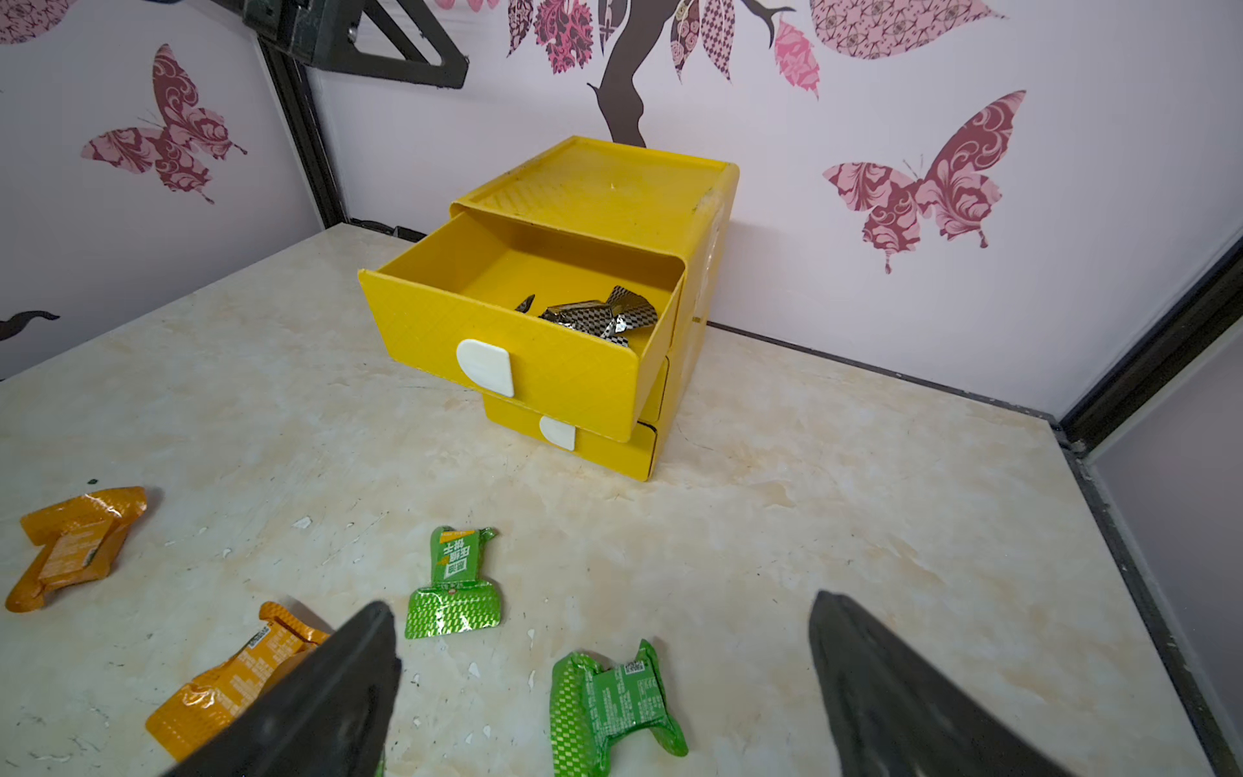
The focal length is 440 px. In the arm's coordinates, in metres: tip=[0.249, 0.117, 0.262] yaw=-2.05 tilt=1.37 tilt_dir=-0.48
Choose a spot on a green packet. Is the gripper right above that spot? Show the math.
Green packet: at (606, 702)
Spot straight below the gripper: below the image
Gap right in the image ~ 0.006 m
Gap up in the image ~ 0.055 m
Image right, in the arm's axes = (cos(yaw), sin(yaw)) = (cos(-2.05), sin(-2.05)) = (-0.461, -0.887)
Image up, in the arm's axes = (-sin(yaw), cos(yaw)) = (0.887, -0.461)
Move = gap right * image right + gap up * image up = 0.006 * (-0.461, -0.887) + 0.055 * (0.887, -0.461) = (0.046, -0.031) m
Target = tip + move = (0.249, 0.117) + (0.046, -0.031) = (0.295, 0.086) m
Distance to move = sqrt(0.046**2 + (-0.031)**2) = 0.055 m
Lined up (within 0.02 m)? 0.055 >= 0.02, so no
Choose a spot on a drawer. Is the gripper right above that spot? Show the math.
Drawer: at (550, 381)
Spot straight below the gripper: below the image
Gap right in the image ~ -0.033 m
Gap up in the image ~ 0.155 m
Image right, in the arm's axes = (cos(yaw), sin(yaw)) = (cos(-2.05), sin(-2.05)) = (-0.461, -0.887)
Image up, in the arm's axes = (-sin(yaw), cos(yaw)) = (0.887, -0.461)
Move = gap right * image right + gap up * image up = -0.033 * (-0.461, -0.887) + 0.155 * (0.887, -0.461) = (0.153, -0.042) m
Target = tip + move = (0.249, 0.117) + (0.153, -0.042) = (0.402, 0.075) m
Distance to move = sqrt(0.153**2 + (-0.042)**2) = 0.159 m
Lined up (within 0.02 m)? 0.159 >= 0.02, so no
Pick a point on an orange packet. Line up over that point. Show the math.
Orange packet: at (209, 702)
Spot straight below the gripper: below the image
Gap right in the image ~ -0.245 m
Gap up in the image ~ 0.049 m
Image right, in the arm's axes = (cos(yaw), sin(yaw)) = (cos(-2.05), sin(-2.05)) = (-0.461, -0.887)
Image up, in the arm's axes = (-sin(yaw), cos(yaw)) = (0.887, -0.461)
Move = gap right * image right + gap up * image up = -0.245 * (-0.461, -0.887) + 0.049 * (0.887, -0.461) = (0.156, 0.195) m
Target = tip + move = (0.249, 0.117) + (0.156, 0.195) = (0.405, 0.312) m
Distance to move = sqrt(0.156**2 + 0.195**2) = 0.250 m
Lined up to begin with (within 0.02 m)? 0.250 >= 0.02, so no
